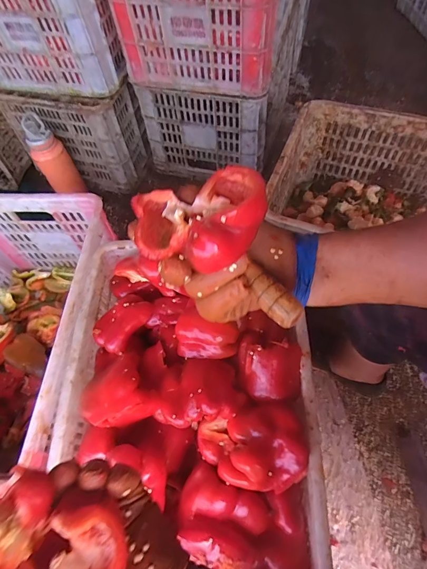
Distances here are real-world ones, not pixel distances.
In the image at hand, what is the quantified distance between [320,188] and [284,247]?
0.71 m

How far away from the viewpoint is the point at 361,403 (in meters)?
0.74

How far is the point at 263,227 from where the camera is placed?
320 millimetres

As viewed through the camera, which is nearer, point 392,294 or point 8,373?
point 392,294

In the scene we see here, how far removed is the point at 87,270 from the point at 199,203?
37.6 centimetres

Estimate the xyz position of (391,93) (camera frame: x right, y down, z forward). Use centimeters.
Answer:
(63.9, -68.6, 125.1)

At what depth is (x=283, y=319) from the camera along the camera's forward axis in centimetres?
27.8

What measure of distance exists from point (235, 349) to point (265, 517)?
21.6cm

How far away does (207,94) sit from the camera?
818 mm

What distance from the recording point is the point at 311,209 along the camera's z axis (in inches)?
34.37

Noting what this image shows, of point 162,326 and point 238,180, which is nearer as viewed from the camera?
point 238,180

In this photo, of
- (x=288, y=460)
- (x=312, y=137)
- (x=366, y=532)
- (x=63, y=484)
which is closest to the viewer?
(x=63, y=484)

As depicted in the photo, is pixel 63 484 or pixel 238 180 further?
pixel 238 180

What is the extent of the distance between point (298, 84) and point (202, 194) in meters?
1.19

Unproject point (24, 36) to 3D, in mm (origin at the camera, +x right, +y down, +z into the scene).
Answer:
(-409, -538, 755)

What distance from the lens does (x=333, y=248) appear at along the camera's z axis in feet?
1.06

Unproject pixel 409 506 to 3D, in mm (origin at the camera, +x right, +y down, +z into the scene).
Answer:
(365, 414, 649)

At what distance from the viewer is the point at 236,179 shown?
0.947 feet

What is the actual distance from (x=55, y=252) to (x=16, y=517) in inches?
28.49

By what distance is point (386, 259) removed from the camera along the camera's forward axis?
0.31 meters

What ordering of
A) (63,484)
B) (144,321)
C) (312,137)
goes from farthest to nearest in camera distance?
(312,137) > (144,321) > (63,484)

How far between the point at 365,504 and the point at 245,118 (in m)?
0.87

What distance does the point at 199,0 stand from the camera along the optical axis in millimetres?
649
